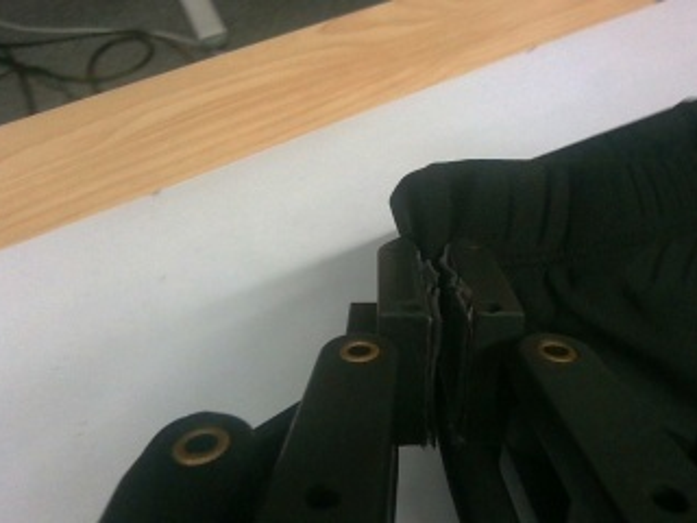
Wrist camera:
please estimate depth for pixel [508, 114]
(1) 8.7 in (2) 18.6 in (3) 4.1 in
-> 1
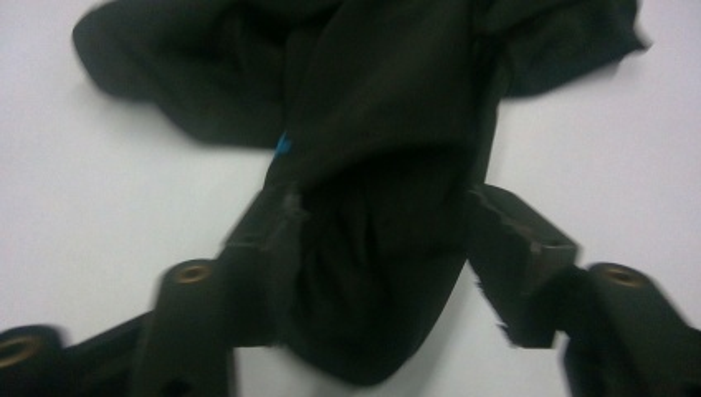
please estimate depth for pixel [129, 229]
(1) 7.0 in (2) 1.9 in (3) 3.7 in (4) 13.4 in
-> 1
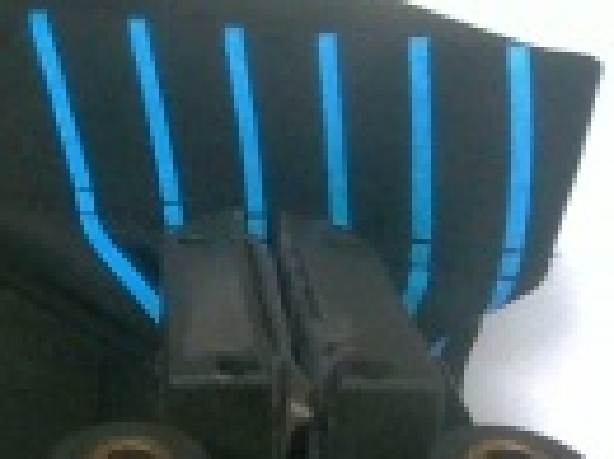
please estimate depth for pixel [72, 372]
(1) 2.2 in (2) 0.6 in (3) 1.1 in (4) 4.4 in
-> 4
